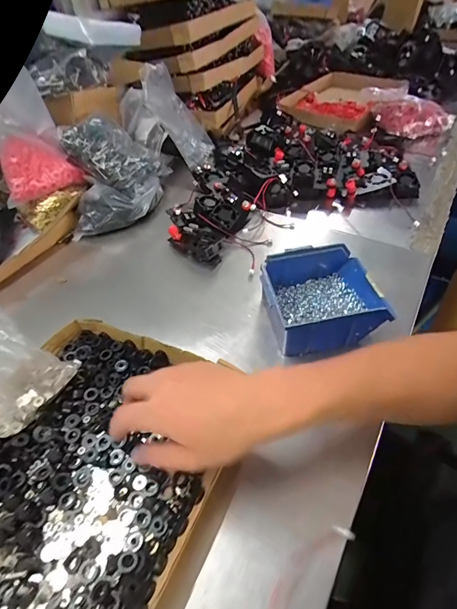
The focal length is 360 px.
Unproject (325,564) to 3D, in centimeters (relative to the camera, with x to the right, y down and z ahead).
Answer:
(8.1, 21.7, 29.8)

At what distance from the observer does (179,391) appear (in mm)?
276

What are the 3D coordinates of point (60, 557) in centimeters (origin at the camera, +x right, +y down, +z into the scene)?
(-14.3, 21.5, 30.4)

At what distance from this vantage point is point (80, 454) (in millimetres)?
358

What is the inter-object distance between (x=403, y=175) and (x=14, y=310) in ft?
2.377

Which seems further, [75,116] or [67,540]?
[75,116]

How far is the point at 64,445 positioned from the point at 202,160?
59.2 centimetres

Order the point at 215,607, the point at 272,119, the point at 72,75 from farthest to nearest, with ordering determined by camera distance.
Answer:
the point at 272,119
the point at 72,75
the point at 215,607

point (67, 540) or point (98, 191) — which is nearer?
point (67, 540)

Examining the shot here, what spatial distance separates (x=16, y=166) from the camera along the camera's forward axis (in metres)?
0.566

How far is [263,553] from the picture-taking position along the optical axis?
306 mm

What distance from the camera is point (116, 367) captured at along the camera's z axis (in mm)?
415

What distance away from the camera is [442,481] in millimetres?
488

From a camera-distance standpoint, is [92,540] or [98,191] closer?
[92,540]

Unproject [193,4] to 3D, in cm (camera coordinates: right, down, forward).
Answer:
(-7.7, -66.6, 79.4)

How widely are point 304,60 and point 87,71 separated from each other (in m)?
0.776

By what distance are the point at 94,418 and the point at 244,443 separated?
0.196 metres

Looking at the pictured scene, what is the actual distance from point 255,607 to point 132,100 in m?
0.749

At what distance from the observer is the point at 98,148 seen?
2.022ft

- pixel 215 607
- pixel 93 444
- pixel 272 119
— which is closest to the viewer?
pixel 215 607

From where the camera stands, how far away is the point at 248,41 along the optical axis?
3.167ft

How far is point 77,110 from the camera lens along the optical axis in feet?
2.145

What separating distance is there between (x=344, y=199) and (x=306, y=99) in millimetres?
549
